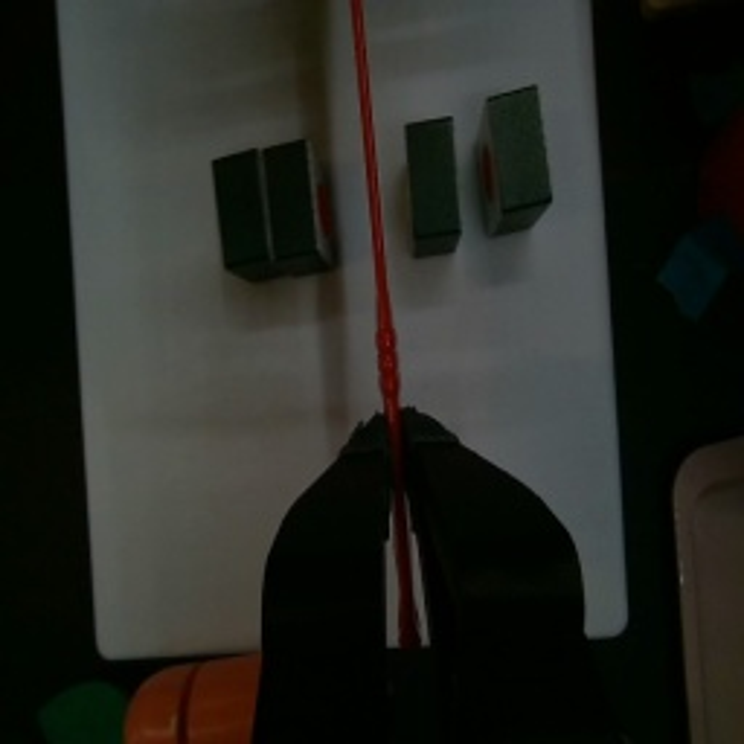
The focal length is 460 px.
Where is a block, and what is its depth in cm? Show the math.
Pixel: (431, 146)
Opposite edges: (412, 189), (455, 185)
Apparent span = sqrt((455 - 412)^2 + (189 - 185)^2) = 43 px
True span ≈ 1.7 cm
Depth = focal length * true span / apparent span = 460 * 1.7 / 43 = 18.2 cm
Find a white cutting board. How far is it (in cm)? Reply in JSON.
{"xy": [213, 399], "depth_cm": 23.9}
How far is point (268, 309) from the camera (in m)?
0.235
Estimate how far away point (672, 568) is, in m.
0.214
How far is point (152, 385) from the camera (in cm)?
24.3
